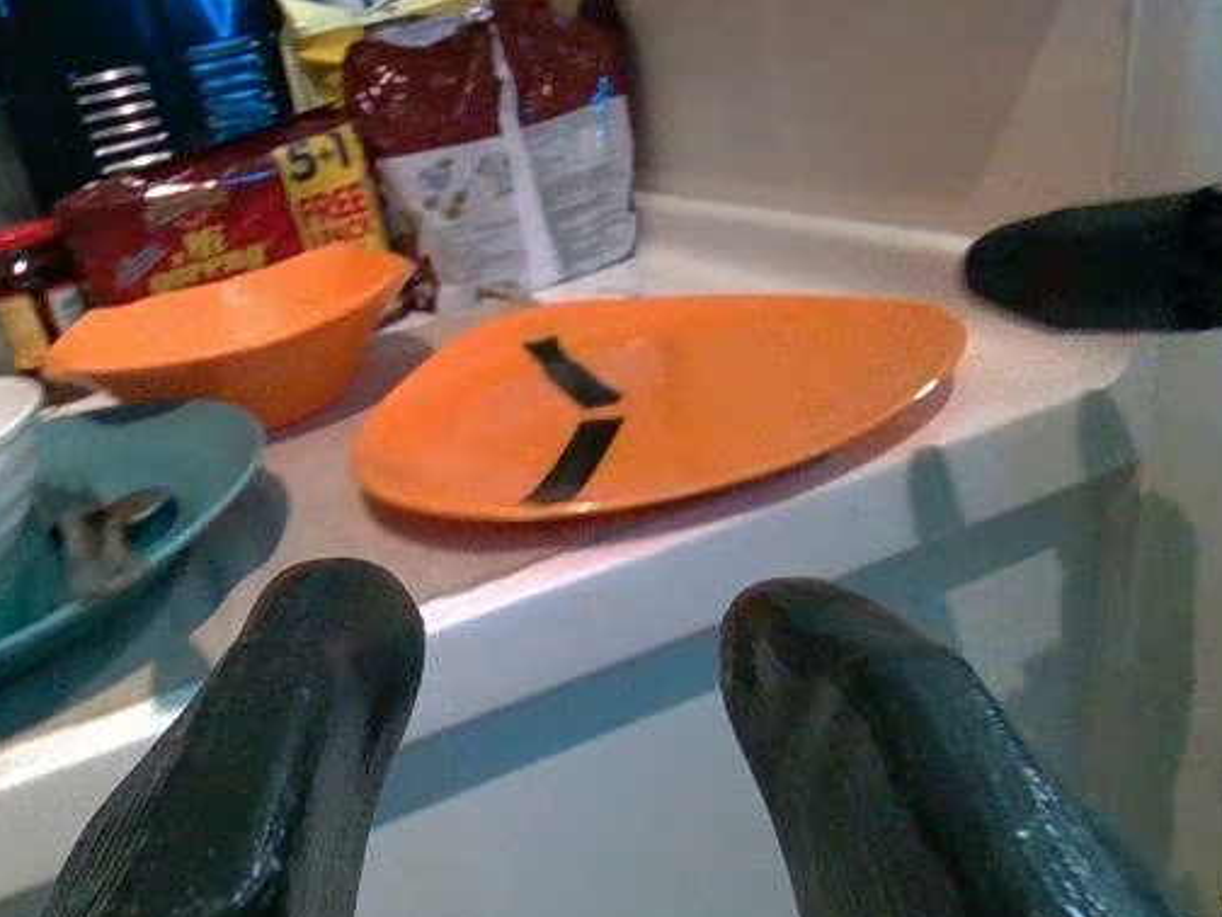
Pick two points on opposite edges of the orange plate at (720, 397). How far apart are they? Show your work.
True size ≈ 22.2 cm
Opposite edges: (361, 428), (951, 378)
Size in the image = √((951 − 361)² + (428 − 378)²) = 592 px
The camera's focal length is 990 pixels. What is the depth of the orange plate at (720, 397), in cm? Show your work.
Distance from the camera = focal length × true size ÷ size in the image = 990 × 22.2 ÷ 592 = 37.1 cm
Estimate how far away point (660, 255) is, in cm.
61.6
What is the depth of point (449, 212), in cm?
58.6
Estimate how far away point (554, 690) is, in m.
0.31
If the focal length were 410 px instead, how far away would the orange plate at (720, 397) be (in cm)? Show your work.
Distance from the camera = focal length × true size ÷ size in the image = 410 × 22.2 ÷ 592 = 15.4 cm
